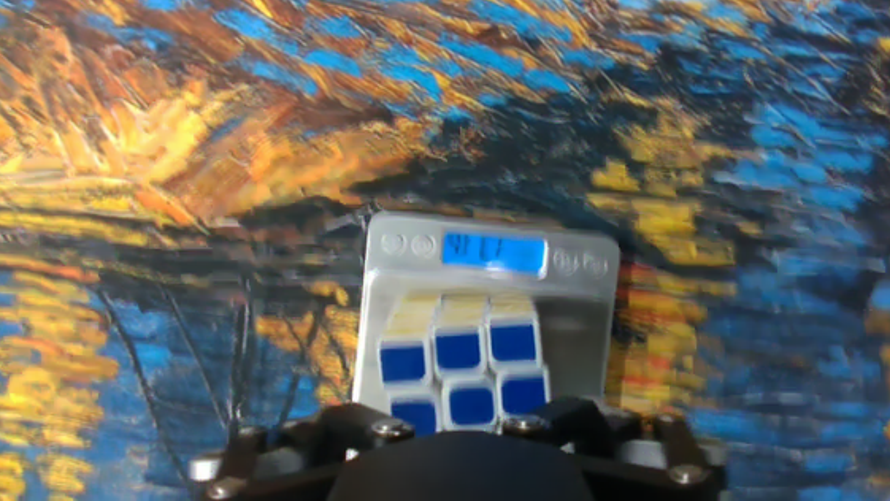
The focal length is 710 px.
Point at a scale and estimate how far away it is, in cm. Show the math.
Location: (468, 278)
Endpoints: (360, 317), (607, 343)
Size in pixels = sqrt((607 - 360)**2 + (343 - 317)**2) = 248 px
Actual size ~ 10.4 cm
Distance from the camera = focal length * actual size / size in pixels = 710 * 10.4 / 248 = 29.8 cm
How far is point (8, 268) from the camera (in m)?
0.307
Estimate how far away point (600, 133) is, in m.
0.303
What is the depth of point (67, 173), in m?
0.304
